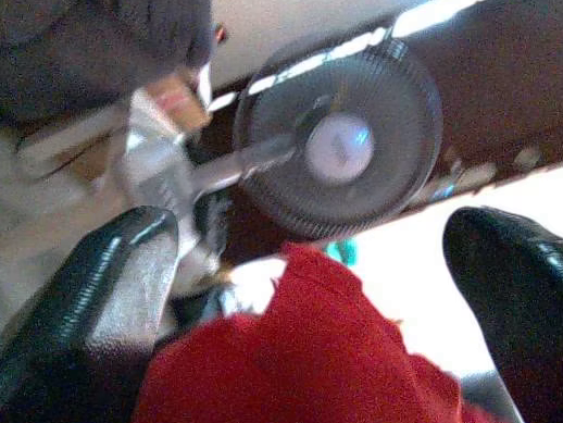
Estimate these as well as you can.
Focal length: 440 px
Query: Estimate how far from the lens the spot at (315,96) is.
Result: 701mm
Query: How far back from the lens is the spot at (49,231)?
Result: 834mm
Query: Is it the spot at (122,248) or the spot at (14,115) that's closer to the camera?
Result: The spot at (122,248)
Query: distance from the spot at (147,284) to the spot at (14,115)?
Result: 1000mm
